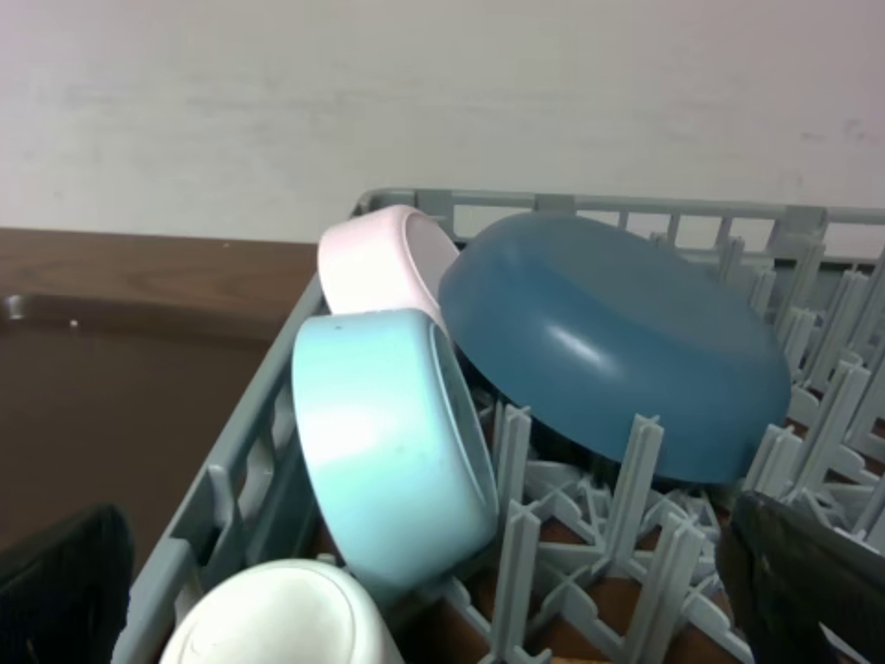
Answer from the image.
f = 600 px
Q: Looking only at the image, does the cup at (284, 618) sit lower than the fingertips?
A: Yes
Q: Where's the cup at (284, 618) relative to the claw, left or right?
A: Left
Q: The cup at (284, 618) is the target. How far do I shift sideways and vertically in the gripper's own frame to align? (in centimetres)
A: Left 3.5 centimetres and down 6.4 centimetres
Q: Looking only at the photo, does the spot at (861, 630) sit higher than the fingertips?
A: No
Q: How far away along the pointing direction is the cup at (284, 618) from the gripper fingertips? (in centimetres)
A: 4.0 centimetres
